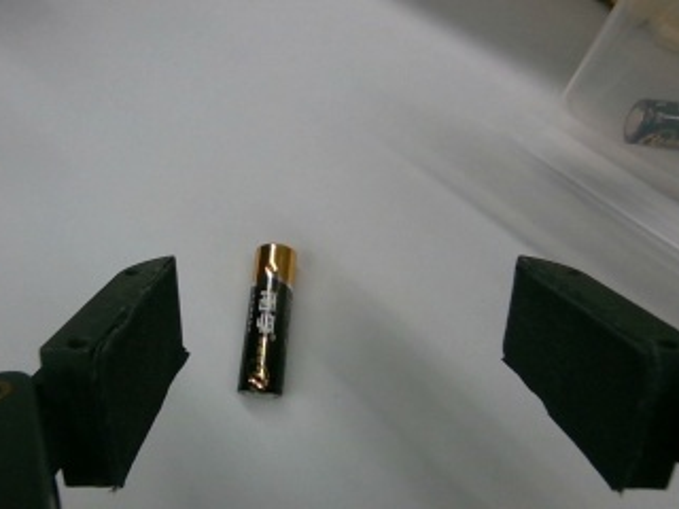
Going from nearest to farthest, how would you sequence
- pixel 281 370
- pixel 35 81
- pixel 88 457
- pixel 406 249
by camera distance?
pixel 88 457 < pixel 281 370 < pixel 406 249 < pixel 35 81

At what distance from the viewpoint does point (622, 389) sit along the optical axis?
0.072 meters

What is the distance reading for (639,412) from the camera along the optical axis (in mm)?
69

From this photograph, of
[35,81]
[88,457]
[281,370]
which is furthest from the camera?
[35,81]

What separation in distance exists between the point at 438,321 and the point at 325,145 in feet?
0.274

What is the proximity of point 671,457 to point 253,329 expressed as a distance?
0.107 metres

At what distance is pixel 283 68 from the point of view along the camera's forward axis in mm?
207

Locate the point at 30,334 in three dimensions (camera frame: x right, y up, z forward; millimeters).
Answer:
(-110, -28, 155)

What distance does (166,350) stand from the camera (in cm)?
8.7

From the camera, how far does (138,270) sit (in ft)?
0.288

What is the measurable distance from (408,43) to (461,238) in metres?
0.100

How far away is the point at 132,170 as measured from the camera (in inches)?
7.26

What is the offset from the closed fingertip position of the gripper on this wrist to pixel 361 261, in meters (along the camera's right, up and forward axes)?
(0.008, 0.004, 0.055)

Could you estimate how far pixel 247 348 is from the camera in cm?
14.5

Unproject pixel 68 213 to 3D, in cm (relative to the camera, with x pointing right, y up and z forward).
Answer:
(-10.9, 1.7, 17.6)

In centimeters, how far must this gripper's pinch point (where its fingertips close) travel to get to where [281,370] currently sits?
4.7

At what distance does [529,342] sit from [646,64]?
17.3 cm

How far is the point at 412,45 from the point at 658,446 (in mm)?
188

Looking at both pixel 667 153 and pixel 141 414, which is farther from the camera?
pixel 667 153

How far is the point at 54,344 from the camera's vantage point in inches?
2.42

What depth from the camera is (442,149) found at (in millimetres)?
187

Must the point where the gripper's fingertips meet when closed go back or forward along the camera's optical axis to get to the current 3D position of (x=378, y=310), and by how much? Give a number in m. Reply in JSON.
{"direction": "forward", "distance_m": 0.047}

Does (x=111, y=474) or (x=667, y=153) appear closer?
(x=111, y=474)

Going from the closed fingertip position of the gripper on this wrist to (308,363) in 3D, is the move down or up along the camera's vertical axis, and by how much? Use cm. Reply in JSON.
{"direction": "down", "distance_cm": 3.0}

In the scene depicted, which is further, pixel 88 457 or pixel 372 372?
pixel 372 372

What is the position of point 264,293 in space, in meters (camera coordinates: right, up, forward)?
(-0.025, -0.013, 0.151)

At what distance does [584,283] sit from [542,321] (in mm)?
10
